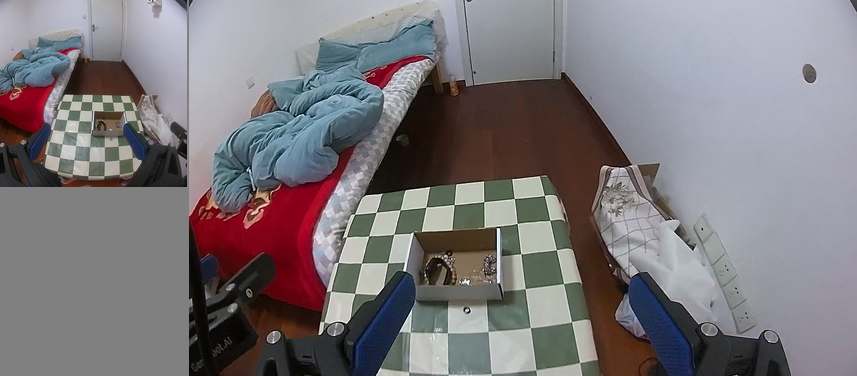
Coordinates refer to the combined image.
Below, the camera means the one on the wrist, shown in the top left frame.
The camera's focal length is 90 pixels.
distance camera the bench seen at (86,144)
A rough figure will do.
The bench seen at (86,144) sits about 0.41 m away.
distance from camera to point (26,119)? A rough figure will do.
I'd say 0.54 m.
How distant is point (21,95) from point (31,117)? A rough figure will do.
That's roughly 0.25 m.
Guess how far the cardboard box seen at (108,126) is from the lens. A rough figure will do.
The camera is 0.49 m from the cardboard box seen at (108,126).
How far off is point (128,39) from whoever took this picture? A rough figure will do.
Depth: 1.74 m.
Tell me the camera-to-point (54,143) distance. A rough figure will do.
The camera is 0.39 m from point (54,143).
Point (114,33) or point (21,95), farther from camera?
Point (114,33) sits farther back.
